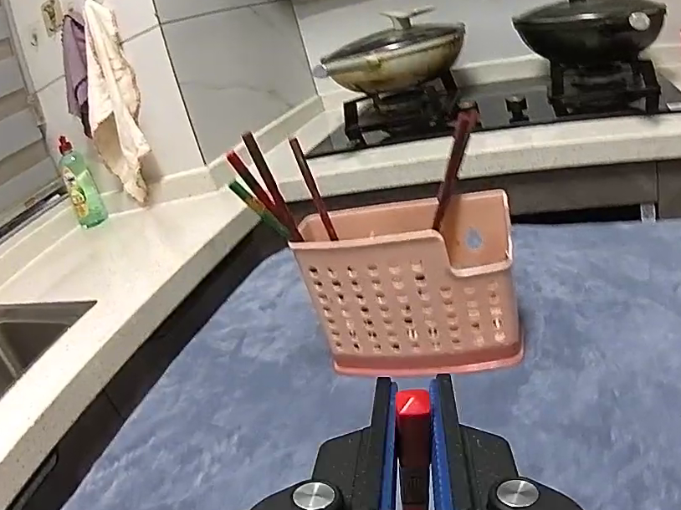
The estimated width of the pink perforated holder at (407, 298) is 17.9 cm.
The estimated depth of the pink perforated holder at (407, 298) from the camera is 43.9 cm.
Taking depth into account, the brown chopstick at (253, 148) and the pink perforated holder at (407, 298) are 17.9 cm apart.
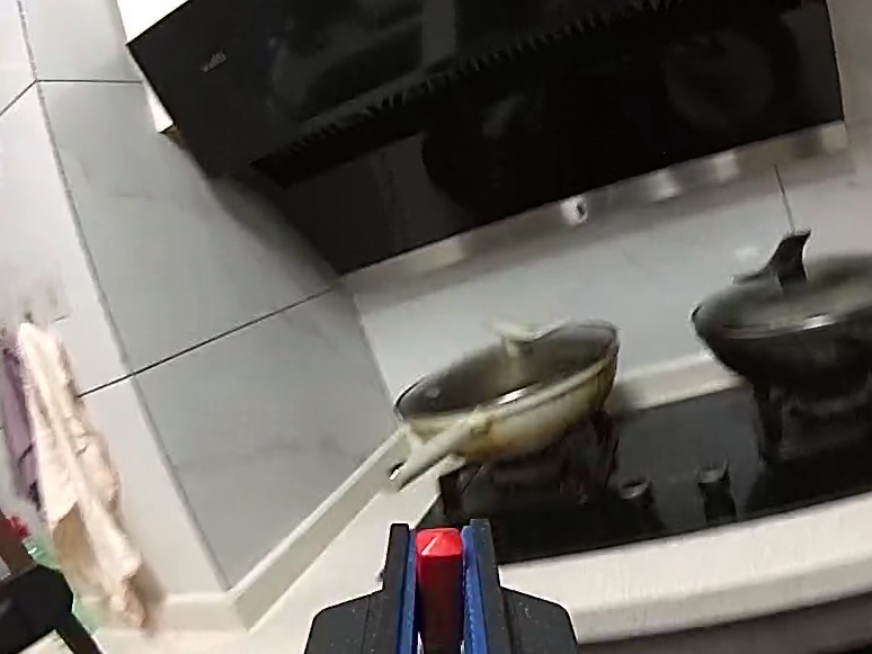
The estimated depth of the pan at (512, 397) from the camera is 83.9 cm.
